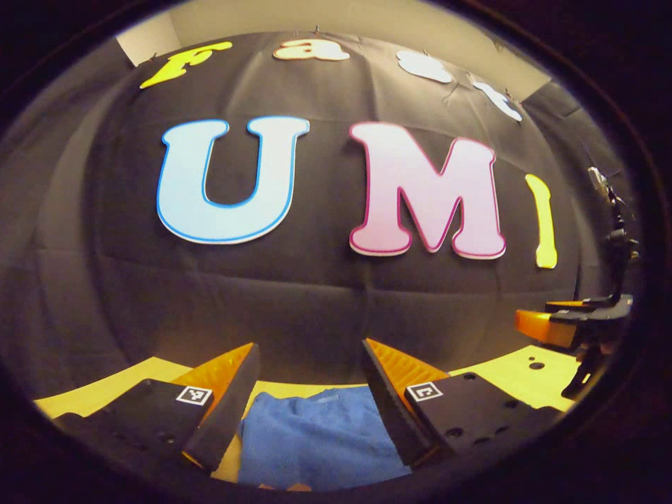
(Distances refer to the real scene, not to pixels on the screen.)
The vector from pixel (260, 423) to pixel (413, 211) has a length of 50 centimeters.
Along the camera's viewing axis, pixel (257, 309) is 36 centimeters out.
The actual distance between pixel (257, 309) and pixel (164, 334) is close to 23 centimeters.
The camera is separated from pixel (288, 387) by 36 centimeters.
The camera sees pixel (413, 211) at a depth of 38 centimeters.
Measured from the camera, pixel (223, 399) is 6 centimeters away.
